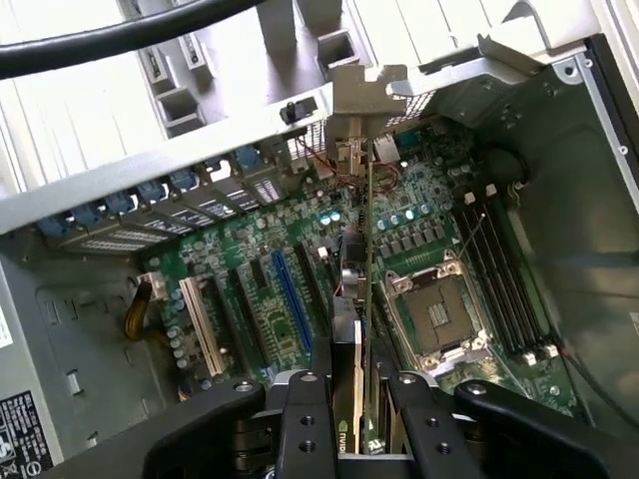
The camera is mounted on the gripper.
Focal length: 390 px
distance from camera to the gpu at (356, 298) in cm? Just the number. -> 15.7
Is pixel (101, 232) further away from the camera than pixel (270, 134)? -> yes
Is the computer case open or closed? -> The computer case is open, with its insides showing.
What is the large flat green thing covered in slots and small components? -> A motherboard
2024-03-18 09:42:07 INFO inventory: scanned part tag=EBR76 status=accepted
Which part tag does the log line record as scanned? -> The scanned part tag is EBR76.
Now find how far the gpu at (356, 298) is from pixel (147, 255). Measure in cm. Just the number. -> 25.7
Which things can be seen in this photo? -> A metal computer case, a circuit board with slots and a processor socket, a graphics card, a black cable and a black gripper are in view.
